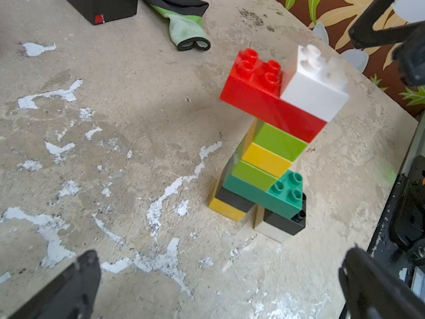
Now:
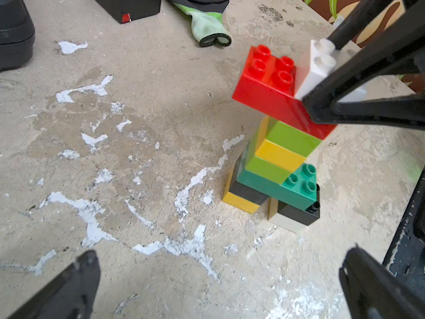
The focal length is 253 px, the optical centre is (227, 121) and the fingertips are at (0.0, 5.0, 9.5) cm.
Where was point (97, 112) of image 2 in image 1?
[63, 119]
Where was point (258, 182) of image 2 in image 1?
[244, 189]
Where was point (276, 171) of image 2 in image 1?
[262, 177]
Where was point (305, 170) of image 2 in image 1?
[291, 178]
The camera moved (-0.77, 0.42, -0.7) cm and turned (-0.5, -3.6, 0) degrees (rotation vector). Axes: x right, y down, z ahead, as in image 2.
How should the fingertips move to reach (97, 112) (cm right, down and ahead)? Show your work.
Match in image 1: (63, 119)
Lens distortion: small
Corrected for the turn = (63, 119) rotated by (0.5, 3.6, 0) degrees = (85, 117)
Disparity in x = 85 - 97 = -12 px
Pixels from centre = 85 - 227 = -142 px
Depth = (focal length × move right - pixels from centre × move ahead) / disparity = (253 × (-0.77) - (-142) × (-0.7)) / (-12) = (-194.81 - 99.4) / (-12) = -294.21 / (-12) = 24.5 cm
Right of the camera ≈ -12.6 cm
Down from the camera ≈ -0.7 cm
Offset = (right, down, depth) - fingertips = (-12.6, -0.7, 24.5) - (0.0, 5.0, 9.5) = (-12.6, -5.7, 15.0) cm
Would the fingertips close on that exact spot? no
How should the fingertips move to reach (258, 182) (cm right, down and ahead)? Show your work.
Match in image 1: (244, 189)
Lens distortion: small
Corrected for the turn = (244, 189) rotated by (0.5, 3.6, 0) degrees = (260, 187)
Disparity in y = 187 - 182 = 5 px, too small to triangulate
Estimated depth ≈ 20.6 cm
Right of the camera ≈ 2.6 cm
Down from the camera ≈ 4.7 cm
Offset = (right, down, depth) - fingertips = (2.6, 4.7, 20.6) - (0.0, 5.0, 9.5) = (2.6, -0.3, 11.1) cm
Would the fingertips close on that exact spot? no
